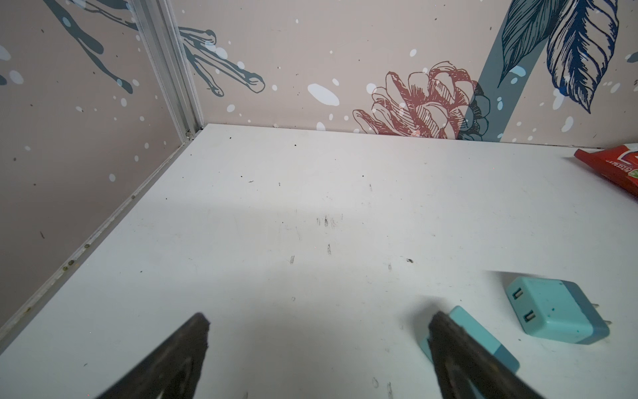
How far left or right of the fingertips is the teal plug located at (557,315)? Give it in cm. right: 18.5cm
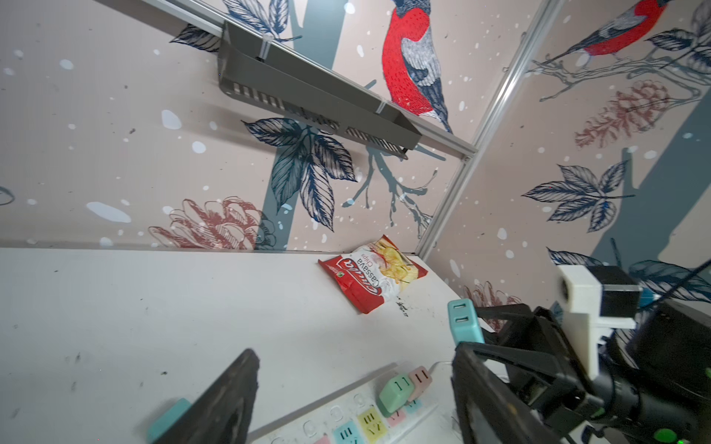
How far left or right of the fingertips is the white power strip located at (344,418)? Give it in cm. left: 1.0cm
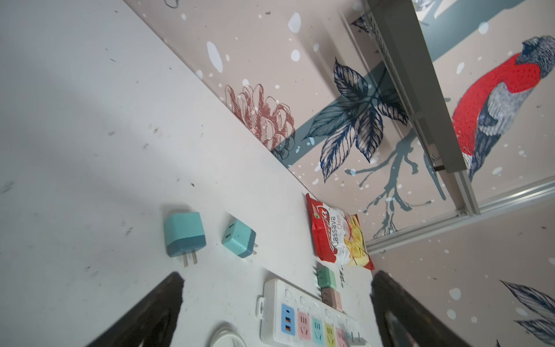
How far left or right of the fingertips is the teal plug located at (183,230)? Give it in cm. left: 11.3cm
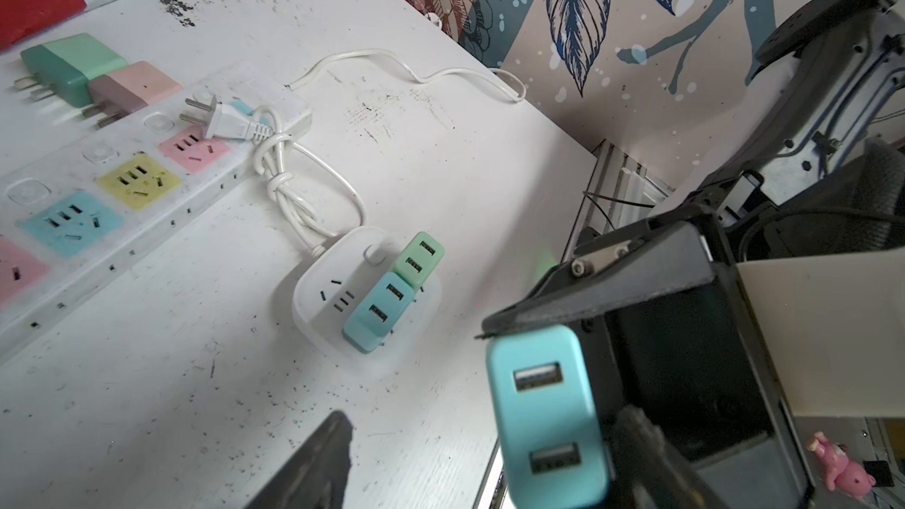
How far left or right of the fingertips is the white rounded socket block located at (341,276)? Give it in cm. left: 10.7cm
